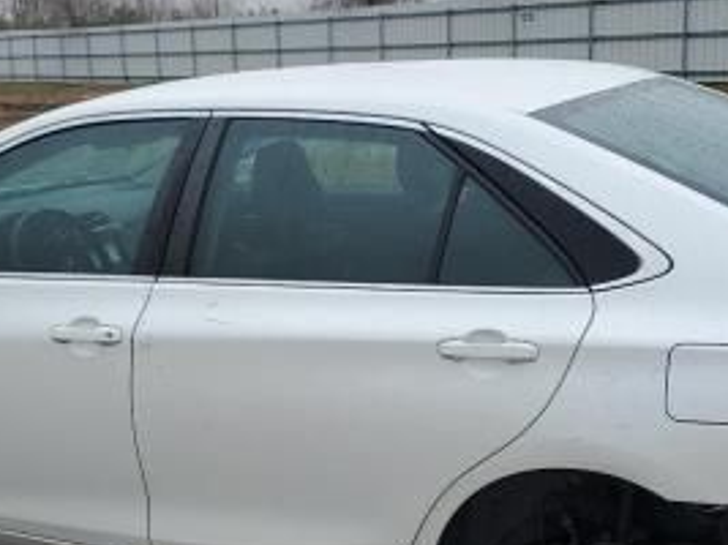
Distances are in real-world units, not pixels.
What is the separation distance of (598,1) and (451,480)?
30.2 meters

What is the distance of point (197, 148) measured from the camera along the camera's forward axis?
3.82m

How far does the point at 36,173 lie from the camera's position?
163 inches

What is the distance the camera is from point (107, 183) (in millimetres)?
3993

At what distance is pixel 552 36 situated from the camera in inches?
1303

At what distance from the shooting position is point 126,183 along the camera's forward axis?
3.94 metres

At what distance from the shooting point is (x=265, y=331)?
3473 mm

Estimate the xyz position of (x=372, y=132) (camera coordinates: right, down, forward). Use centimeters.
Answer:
(2, -35, 356)

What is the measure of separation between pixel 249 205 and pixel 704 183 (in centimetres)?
120

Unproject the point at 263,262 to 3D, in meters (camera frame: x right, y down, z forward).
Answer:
(-0.26, -0.02, 3.62)

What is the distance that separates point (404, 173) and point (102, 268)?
3.13ft

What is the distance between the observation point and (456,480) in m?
3.21

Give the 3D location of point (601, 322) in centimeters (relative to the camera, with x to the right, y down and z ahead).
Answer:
(52, 11, 303)

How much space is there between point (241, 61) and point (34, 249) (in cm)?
3732

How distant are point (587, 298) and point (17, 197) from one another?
1.91m

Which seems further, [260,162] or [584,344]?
[260,162]

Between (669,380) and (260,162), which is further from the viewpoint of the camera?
(260,162)

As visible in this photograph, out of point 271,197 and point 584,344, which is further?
point 271,197

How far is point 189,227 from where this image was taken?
147 inches

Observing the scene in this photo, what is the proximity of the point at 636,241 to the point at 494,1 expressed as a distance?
31.9 meters

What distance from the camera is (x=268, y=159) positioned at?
3.73 m
